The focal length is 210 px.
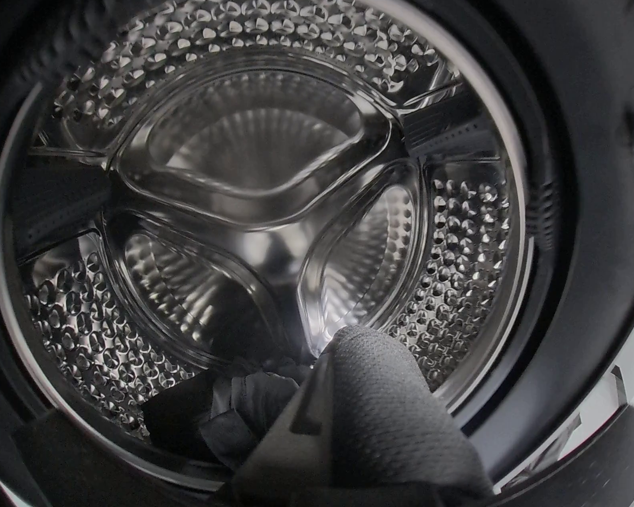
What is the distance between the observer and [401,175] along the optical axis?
11.41 inches

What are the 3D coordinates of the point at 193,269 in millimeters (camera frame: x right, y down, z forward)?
(-186, 25, 289)

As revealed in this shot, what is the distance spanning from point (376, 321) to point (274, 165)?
1.019 feet

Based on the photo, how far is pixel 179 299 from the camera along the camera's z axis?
296 mm

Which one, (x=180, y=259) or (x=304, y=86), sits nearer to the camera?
(x=304, y=86)

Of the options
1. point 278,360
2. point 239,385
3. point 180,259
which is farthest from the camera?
point 278,360

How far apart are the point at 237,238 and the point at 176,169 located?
12.1 centimetres

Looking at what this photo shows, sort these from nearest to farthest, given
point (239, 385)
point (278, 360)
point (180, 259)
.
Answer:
1. point (239, 385)
2. point (180, 259)
3. point (278, 360)

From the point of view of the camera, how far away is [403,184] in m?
0.298

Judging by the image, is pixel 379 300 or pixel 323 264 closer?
pixel 323 264

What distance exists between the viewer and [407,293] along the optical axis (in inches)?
13.53

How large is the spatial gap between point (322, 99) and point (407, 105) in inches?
4.52

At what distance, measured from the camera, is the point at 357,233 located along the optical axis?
1.004 ft

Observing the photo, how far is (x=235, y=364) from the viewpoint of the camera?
10.95 inches

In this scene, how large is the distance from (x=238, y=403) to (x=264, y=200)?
0.239 m

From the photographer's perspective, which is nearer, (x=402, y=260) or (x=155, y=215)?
(x=155, y=215)

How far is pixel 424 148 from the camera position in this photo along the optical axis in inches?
8.43

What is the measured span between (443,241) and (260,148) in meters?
0.290

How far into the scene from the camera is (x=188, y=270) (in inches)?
11.29

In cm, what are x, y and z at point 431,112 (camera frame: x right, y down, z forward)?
(12.7, -16.1, 18.3)

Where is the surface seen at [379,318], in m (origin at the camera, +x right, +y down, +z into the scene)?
(0.113, 0.122, 0.366)

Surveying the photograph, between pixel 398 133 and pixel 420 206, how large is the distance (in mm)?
123

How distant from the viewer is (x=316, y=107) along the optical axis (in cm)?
23.8
